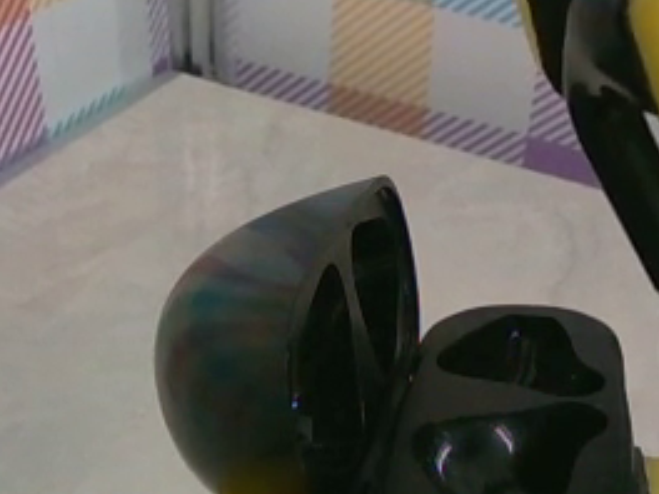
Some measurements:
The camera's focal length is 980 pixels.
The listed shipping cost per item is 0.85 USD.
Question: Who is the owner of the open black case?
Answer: The photo does not show who owns the case.

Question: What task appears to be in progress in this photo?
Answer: A gripper appears to be handling or approaching a small open hinged case.

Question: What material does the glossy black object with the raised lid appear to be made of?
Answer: Glossy plastic

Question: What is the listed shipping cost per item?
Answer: 0.85 USD

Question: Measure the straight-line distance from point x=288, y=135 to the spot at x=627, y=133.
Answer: Roughly 64.6cm

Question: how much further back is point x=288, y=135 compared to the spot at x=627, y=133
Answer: Roughly 64.0cm

